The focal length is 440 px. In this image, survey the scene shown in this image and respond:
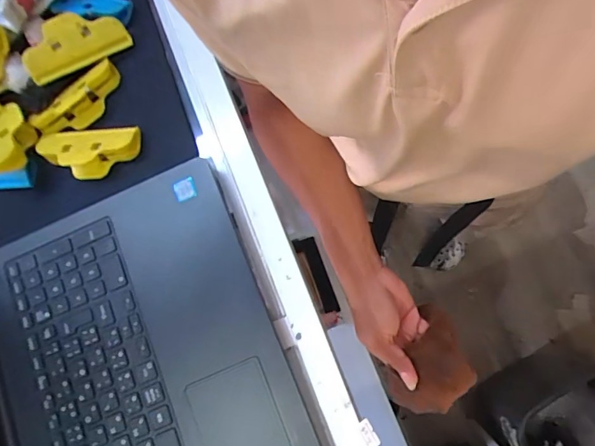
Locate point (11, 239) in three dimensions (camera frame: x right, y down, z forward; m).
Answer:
(-0.263, 0.016, 0.410)

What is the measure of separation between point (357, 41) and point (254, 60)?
3.73 inches

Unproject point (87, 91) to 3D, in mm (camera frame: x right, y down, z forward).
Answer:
(-205, -128, 434)

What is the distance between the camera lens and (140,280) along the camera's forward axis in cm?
38.7

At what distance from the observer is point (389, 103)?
0.280 m

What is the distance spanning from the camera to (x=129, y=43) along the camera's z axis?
445 mm

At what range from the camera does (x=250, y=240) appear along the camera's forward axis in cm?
39.5

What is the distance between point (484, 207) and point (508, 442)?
629 millimetres

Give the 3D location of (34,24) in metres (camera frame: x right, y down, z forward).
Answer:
(-0.262, -0.198, 0.445)

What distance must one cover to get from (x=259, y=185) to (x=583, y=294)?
128.8 centimetres

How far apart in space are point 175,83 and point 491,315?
47.98 inches

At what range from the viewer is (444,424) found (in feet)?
3.929

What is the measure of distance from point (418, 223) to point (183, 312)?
110.8 centimetres

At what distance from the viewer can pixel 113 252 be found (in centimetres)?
39.2

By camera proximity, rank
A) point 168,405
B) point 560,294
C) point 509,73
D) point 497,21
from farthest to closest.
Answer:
point 560,294 > point 168,405 > point 509,73 > point 497,21

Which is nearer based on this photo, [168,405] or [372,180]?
[168,405]

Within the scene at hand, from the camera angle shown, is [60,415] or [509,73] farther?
[60,415]

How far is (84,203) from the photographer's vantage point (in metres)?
0.421

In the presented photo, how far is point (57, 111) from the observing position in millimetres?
421

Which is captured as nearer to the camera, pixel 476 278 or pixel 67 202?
pixel 67 202

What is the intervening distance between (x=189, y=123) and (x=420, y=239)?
1.078 m

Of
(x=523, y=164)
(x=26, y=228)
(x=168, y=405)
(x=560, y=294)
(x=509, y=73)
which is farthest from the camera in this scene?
(x=560, y=294)

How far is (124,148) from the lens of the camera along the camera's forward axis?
419 millimetres
